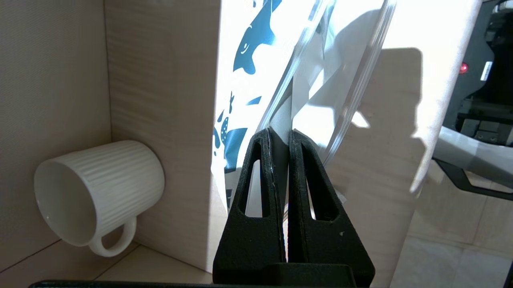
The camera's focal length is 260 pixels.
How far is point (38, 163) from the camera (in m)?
0.259
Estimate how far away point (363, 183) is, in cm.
23.7
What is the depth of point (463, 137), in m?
0.618
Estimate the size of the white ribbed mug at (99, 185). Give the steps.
True span ≈ 12.2 cm
Endpoints: (90, 148), (116, 254)
Span in the image = √((116 − 90)² + (254 − 148)²) = 109 px
